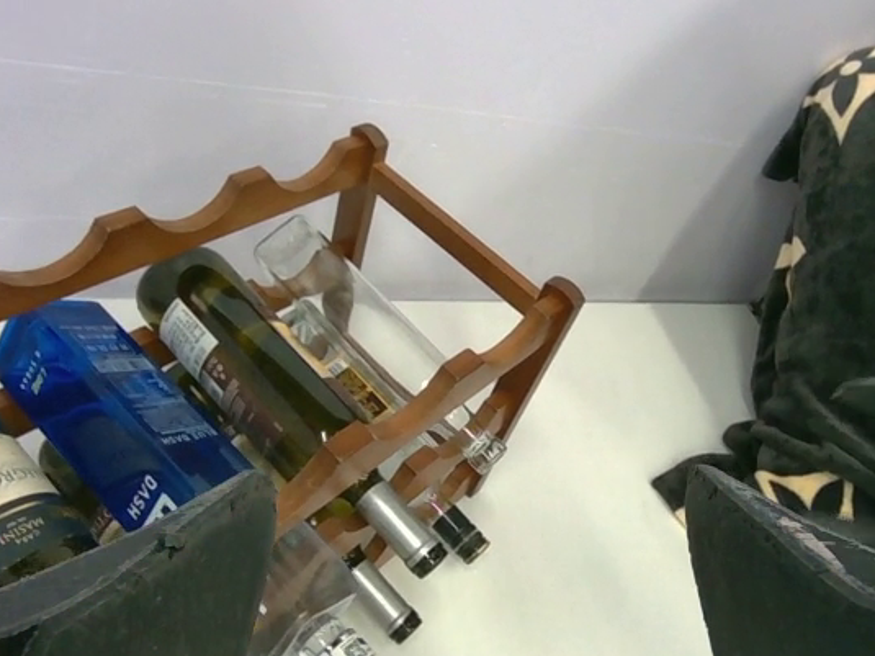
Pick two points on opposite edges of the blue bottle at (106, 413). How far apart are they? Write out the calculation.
True size ≈ 7.4 cm
Edges: (61, 453), (159, 369)
Size in the image = √((159 - 61)² + (453 - 369)²) = 129 px
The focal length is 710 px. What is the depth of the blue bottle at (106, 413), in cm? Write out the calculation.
Depth = focal length × true size / size in the image = 710 × 7.4 / 129 = 40.7 cm
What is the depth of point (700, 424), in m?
0.856
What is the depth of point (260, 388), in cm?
46.5
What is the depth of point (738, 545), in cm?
11.6
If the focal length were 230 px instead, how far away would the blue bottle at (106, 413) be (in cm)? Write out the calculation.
Depth = focal length × true size / size in the image = 230 × 7.4 / 129 = 13.2 cm
